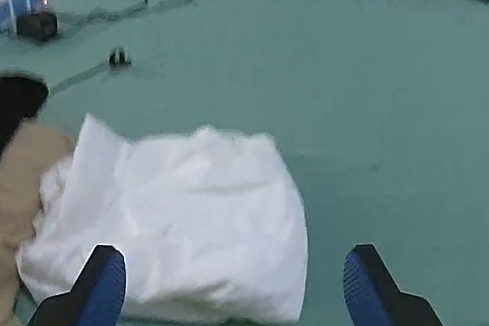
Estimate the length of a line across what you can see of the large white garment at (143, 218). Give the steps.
Actual size ≈ 23.0 cm
Opposite edges: (43, 209), (306, 235)
Size in the image = √((306 - 43)² + (235 - 209)²) = 264 px
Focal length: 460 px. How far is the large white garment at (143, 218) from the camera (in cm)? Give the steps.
Depth = focal length · actual size / size in the image = 460 · 23.0 / 264 = 40.1 cm
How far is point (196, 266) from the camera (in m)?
0.35
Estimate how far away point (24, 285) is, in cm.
35.7
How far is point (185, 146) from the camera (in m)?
0.45
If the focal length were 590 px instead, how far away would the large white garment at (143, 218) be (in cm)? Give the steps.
Depth = focal length · actual size / size in the image = 590 · 23.0 / 264 = 51.4 cm
